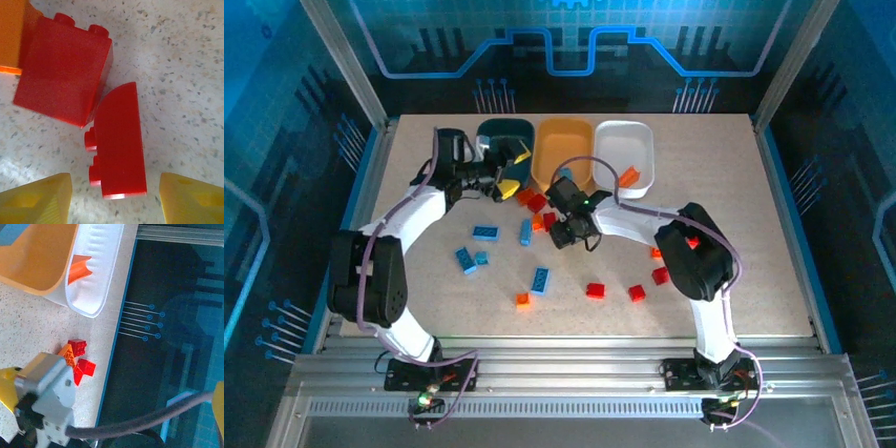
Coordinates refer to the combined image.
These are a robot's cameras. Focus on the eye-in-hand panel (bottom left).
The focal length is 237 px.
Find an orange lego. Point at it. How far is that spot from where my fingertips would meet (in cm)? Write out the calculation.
Where the fingertips would meet: pixel (94, 391), depth ≈ 9.3 cm
Orange lego: pixel (80, 269), depth ≈ 41.0 cm
Ahead = object depth - fingertip depth = 41.0 - 9.3 = 31.7 cm
Right of the fingertips ≈ -2.1 cm
Down from the fingertips ≈ -9.4 cm
Distance = sqrt(ahead^2 + right^2 + down^2) = sqrt(31.7^2 + (-2.1)^2 + (-9.4)^2) = 33.1 cm
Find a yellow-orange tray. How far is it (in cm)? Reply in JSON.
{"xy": [44, 250], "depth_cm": 30.0}
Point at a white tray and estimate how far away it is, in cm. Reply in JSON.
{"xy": [107, 239], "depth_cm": 45.9}
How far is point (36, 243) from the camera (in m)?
0.31
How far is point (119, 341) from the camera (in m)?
0.83
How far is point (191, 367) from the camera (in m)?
0.74
